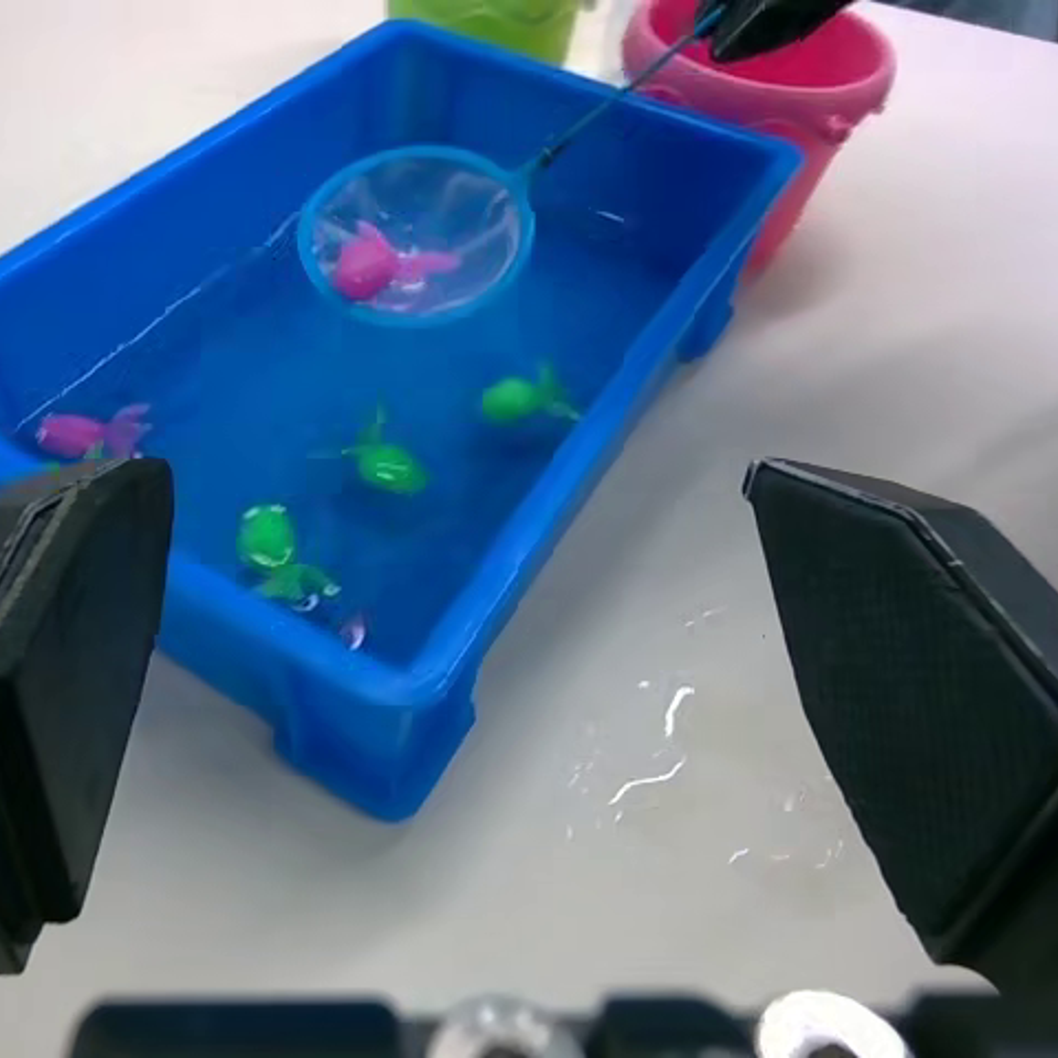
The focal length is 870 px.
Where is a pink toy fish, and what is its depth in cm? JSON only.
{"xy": [67, 435], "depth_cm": 29.1}
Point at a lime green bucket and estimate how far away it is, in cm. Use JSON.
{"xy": [536, 31], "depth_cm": 39.6}
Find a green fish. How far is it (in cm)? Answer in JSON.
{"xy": [516, 397], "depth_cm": 31.2}
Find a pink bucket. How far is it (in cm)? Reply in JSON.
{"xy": [805, 111], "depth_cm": 33.1}
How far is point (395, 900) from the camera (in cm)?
23.0
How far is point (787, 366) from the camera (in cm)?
36.4
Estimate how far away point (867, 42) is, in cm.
36.3
